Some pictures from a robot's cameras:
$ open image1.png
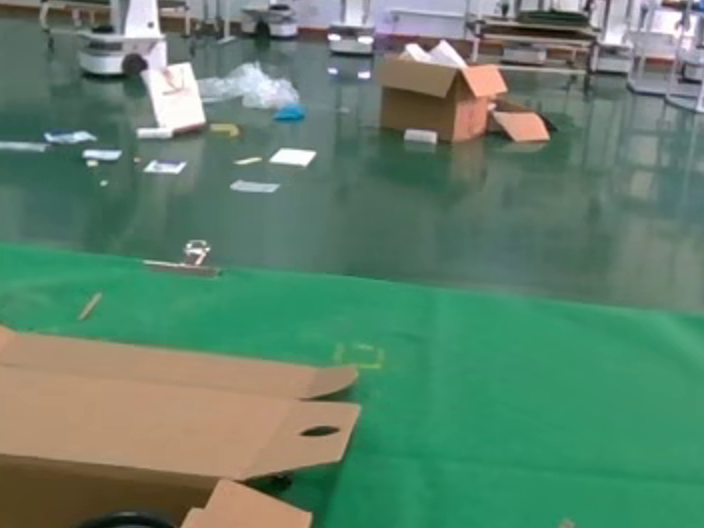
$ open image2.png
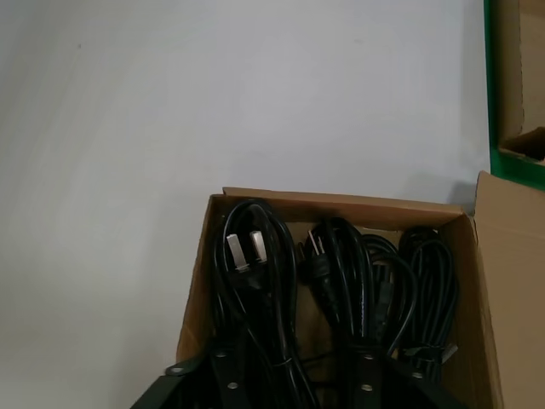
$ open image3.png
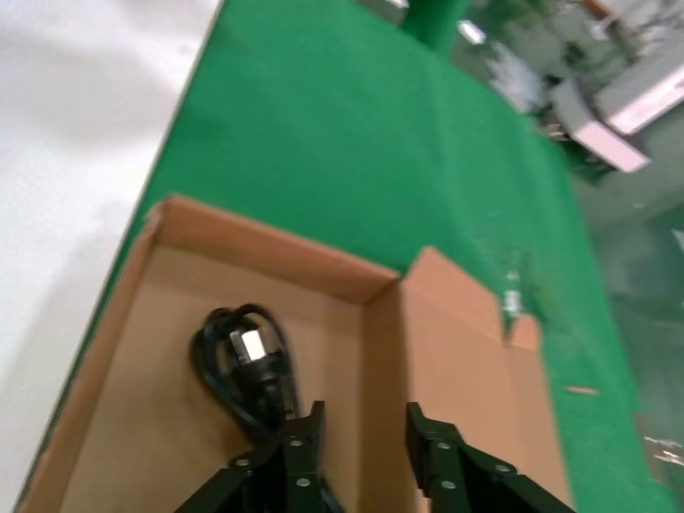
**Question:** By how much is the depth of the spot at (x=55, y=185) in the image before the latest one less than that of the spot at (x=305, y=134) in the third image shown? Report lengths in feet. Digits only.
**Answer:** 0.5

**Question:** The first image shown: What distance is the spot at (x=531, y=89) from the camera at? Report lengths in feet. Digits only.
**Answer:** 17.0

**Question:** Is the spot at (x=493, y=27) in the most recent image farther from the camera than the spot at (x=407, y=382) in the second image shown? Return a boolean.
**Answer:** true

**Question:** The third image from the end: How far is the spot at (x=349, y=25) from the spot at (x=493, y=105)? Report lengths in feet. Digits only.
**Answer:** 5.9

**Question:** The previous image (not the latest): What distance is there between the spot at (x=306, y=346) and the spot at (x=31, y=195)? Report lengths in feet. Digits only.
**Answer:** 0.8

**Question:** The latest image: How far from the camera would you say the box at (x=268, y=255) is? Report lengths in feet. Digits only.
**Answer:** 1.0

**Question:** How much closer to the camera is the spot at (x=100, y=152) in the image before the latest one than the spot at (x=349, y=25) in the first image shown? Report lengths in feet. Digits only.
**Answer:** 17.9

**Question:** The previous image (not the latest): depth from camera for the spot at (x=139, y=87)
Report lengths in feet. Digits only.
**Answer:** 1.0

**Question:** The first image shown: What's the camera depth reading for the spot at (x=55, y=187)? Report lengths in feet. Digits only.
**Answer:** 10.6

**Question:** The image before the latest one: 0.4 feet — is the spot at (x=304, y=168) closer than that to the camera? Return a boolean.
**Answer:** false

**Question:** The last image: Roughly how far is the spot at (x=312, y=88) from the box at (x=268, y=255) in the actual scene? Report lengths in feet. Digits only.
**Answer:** 0.8

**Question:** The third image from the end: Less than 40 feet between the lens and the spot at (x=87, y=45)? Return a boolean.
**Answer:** true

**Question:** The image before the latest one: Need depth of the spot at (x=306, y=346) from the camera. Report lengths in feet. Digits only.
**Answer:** 0.8

